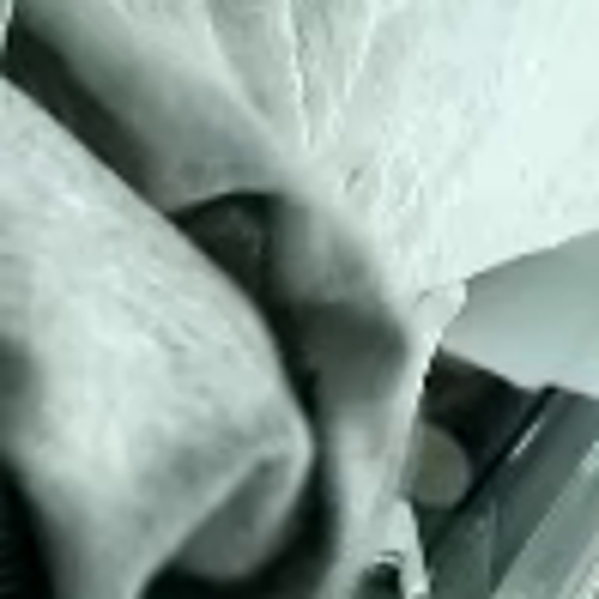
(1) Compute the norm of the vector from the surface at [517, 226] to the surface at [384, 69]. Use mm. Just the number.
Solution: 134
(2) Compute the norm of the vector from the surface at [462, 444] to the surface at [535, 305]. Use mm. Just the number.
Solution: 61
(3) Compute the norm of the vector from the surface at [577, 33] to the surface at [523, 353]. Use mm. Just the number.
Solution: 134
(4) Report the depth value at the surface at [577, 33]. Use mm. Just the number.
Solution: 450
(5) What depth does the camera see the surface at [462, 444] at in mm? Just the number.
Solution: 510
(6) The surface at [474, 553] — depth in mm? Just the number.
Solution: 547
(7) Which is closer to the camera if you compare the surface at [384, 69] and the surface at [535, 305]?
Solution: surface at [384, 69]
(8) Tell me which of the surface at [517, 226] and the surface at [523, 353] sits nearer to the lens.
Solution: surface at [517, 226]
